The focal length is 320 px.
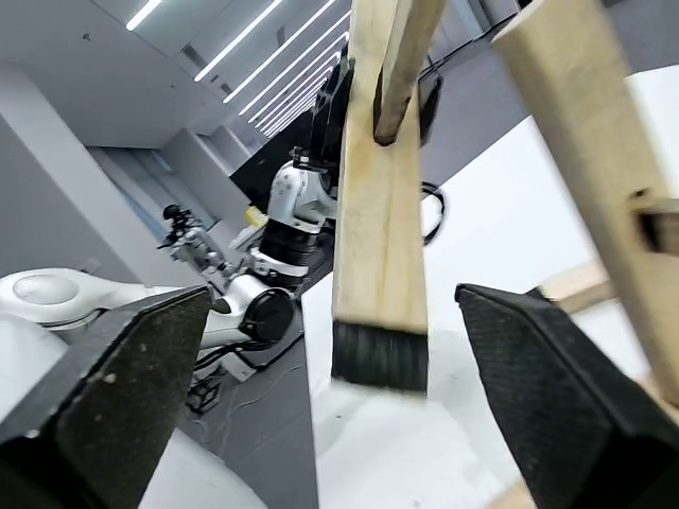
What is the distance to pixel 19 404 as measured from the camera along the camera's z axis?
51 millimetres

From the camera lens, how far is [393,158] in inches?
6.13

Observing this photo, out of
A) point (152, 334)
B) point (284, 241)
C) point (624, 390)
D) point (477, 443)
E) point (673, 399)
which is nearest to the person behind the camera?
point (624, 390)

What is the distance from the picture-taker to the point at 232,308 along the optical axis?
35.8 centimetres

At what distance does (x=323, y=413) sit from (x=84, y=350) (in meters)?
0.393

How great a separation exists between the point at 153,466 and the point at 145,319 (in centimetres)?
3.2

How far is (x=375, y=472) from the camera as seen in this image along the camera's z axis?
12.04 inches

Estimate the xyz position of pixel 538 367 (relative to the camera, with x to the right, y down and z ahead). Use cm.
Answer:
(3.9, 1.8, 6.2)

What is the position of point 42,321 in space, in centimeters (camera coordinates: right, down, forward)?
(-23.6, 3.8, 25.8)

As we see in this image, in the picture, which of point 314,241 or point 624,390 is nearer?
point 624,390

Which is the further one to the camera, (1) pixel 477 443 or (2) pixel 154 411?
(1) pixel 477 443

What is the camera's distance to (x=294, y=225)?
13.41 inches

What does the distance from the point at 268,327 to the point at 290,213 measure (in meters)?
0.129

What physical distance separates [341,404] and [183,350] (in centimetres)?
35.8

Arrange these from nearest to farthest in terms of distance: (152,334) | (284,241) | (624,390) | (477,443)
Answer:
(624,390)
(152,334)
(477,443)
(284,241)

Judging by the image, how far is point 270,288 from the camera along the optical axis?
36.0 centimetres

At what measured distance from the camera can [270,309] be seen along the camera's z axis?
0.361m

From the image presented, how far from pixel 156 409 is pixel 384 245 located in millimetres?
102

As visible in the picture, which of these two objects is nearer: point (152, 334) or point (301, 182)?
point (152, 334)

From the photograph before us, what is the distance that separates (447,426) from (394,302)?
0.214 m

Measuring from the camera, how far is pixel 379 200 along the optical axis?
0.485 ft

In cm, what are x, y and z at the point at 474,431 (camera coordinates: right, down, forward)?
(11.6, 13.2, 27.2)

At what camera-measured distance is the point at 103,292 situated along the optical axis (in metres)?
0.312
